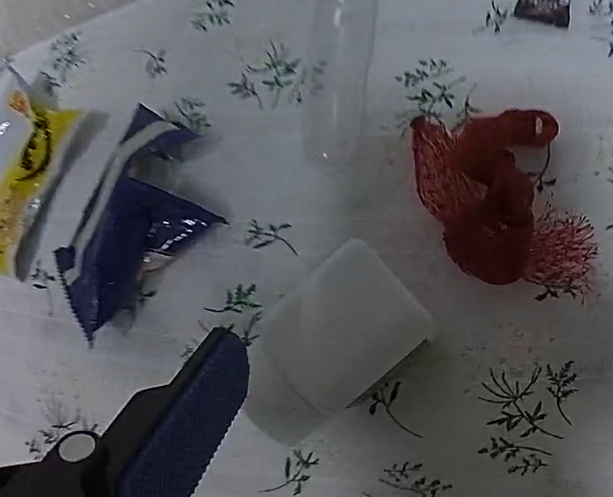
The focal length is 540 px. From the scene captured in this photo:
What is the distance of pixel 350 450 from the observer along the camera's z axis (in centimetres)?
19.5

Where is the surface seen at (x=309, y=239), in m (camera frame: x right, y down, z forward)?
(0.001, -0.004, 0.222)

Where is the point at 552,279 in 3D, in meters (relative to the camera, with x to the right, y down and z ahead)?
(0.092, 0.013, 0.189)

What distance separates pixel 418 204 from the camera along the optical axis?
0.700ft

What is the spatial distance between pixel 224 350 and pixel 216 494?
122 millimetres

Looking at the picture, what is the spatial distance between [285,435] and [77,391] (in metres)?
0.108

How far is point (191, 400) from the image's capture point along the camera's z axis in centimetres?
9.7

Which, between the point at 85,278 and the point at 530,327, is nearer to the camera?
the point at 530,327

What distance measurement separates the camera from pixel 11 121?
0.909 ft

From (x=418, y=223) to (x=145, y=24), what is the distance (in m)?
0.198

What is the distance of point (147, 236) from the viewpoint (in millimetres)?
220

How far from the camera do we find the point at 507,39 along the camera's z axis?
0.731 feet

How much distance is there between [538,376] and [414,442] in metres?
0.052

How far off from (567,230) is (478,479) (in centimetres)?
9.9

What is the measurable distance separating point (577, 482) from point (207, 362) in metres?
0.146

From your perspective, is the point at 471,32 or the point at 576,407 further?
the point at 471,32

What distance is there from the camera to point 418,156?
8.33 inches

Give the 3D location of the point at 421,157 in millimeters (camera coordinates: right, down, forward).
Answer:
(45, -36, 210)

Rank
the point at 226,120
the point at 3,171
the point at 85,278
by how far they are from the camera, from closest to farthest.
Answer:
the point at 85,278 < the point at 226,120 < the point at 3,171

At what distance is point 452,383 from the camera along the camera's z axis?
19.1 centimetres

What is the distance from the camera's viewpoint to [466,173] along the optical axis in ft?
0.638

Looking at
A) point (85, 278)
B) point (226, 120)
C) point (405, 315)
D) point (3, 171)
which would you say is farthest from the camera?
point (3, 171)

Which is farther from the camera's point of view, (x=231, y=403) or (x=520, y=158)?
(x=520, y=158)
